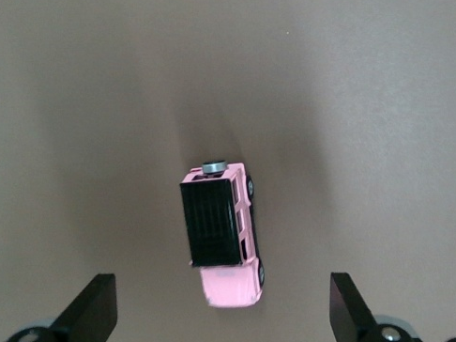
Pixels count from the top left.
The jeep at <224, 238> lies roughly 124 mm from the fingertips.
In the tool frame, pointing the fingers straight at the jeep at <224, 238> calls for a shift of 7 mm left and 24 mm down.
